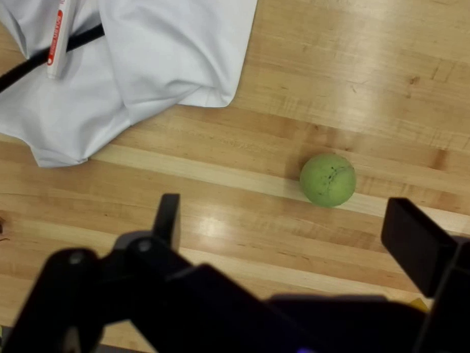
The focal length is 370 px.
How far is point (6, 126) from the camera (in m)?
0.418
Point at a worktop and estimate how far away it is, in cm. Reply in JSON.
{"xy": [399, 114], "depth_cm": 45.6}
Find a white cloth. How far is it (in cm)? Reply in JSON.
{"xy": [175, 48], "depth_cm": 40.8}
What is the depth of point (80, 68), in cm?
42.9
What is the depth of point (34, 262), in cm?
53.4
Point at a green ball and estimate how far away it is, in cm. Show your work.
Position in the image: (328, 180)
Edges: (299, 180), (356, 180)
Size in the image = 356 − 299 = 57 px
Actual size ≈ 6.5 cm
Distance from the camera = focal length × actual size ÷ size in the image = 370 × 6.5 ÷ 57 = 42.2 cm
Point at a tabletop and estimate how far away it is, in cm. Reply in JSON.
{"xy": [399, 89], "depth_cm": 44.6}
